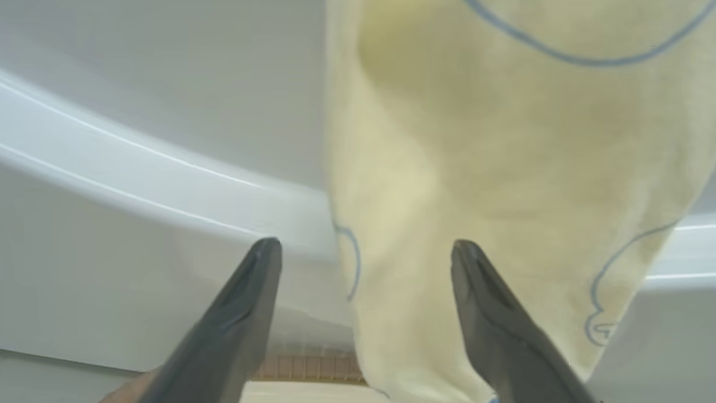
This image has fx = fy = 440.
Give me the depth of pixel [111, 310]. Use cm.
That's 19 centimeters.
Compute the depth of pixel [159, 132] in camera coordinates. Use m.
Looks like 0.11 meters.
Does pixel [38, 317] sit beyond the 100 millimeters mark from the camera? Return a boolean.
True
